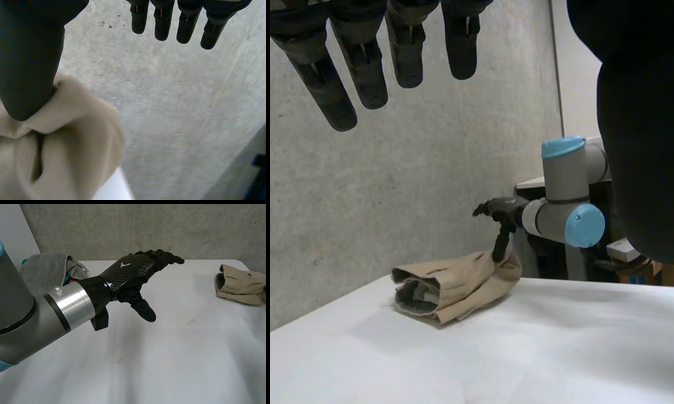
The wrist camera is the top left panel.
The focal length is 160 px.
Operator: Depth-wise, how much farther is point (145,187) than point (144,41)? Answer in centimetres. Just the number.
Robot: 22.2
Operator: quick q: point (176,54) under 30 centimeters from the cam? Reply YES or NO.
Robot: NO
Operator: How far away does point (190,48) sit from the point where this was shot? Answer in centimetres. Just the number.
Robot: 58.9
